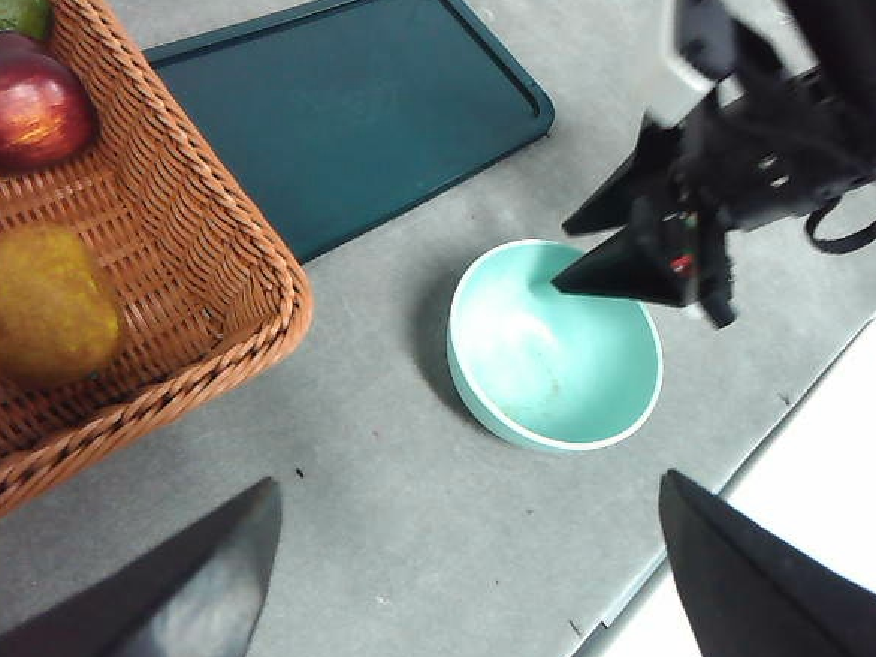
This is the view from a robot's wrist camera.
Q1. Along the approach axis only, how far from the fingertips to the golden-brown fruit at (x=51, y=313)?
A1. Moving straight along its axis, the tool tip reaches the level of the golden-brown fruit at (x=51, y=313) after 158 mm.

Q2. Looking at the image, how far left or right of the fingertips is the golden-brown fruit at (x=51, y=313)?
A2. To line the gripper up with the golden-brown fruit at (x=51, y=313), it needs to move 173 mm left.

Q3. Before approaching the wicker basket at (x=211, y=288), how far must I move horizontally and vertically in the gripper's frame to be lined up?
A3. In the gripper's frame, pointing the fingers straight at the wicker basket at (x=211, y=288) calls for a shift of 131 mm left and 28 mm down.

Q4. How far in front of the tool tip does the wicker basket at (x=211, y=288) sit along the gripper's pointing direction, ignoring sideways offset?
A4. Along where the gripper points, the separation between its tips and the wicker basket is 220 mm.

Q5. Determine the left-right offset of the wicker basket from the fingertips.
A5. The sideways correction needed to align the end effector with the wicker basket is 131 mm left.

